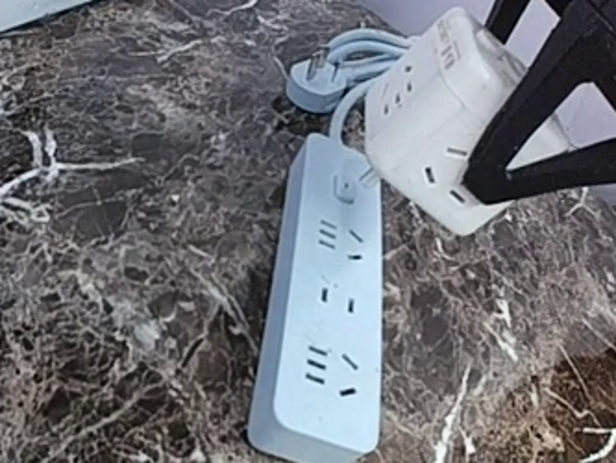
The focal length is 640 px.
As far as I can tell, the surface at (x=108, y=228) is 26.1 cm from the camera.
A string stretched from the surface at (x=108, y=228) to the surface at (x=454, y=321) would measure 18.6 cm.
The surface at (x=465, y=110) is at a depth of 20.6 cm.
The range from the camera to the surface at (x=430, y=243) is 36.7 cm.
Between the surface at (x=189, y=354) and the surface at (x=248, y=180), the one closer to the camera is the surface at (x=189, y=354).
Looking through the camera, the surface at (x=24, y=369) is about 20.2 cm away.
The range from the camera to the surface at (x=454, y=321) is 33.4 cm.
